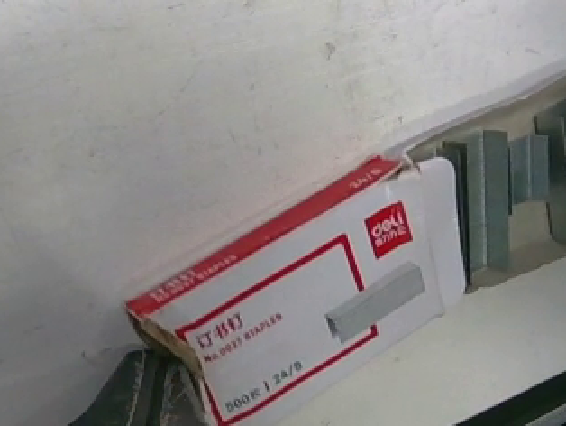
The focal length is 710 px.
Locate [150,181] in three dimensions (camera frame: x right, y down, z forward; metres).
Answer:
(-0.026, -0.006, 0.140)

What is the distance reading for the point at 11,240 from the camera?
0.127 metres

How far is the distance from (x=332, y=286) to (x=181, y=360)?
0.037 meters

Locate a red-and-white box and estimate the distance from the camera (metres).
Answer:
(300, 313), 0.151 metres

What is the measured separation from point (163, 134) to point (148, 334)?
40 millimetres

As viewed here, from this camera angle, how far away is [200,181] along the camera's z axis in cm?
14.6

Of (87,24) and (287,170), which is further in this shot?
(287,170)

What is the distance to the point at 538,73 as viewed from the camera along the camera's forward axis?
0.621 ft

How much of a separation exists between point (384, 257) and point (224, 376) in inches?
1.74

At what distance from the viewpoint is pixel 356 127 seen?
0.164m

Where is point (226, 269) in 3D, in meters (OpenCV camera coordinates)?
(-0.012, 0.012, 0.143)

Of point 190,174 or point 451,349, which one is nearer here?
point 190,174

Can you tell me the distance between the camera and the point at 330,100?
0.521 ft

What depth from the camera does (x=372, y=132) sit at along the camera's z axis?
6.55 inches

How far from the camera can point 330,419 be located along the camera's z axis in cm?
17.6

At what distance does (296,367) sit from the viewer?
153 mm

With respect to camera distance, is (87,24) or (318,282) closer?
(87,24)

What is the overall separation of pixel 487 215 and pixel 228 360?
0.075m
